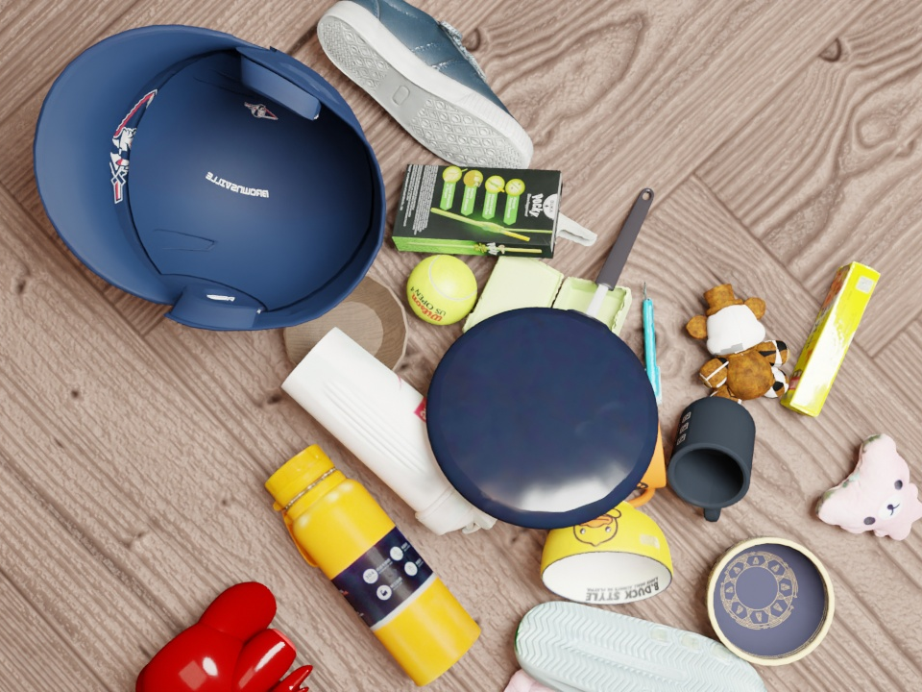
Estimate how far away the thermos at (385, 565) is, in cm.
80.9
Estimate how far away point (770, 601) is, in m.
0.782
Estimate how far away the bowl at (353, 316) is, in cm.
83.9
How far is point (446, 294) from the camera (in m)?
0.790
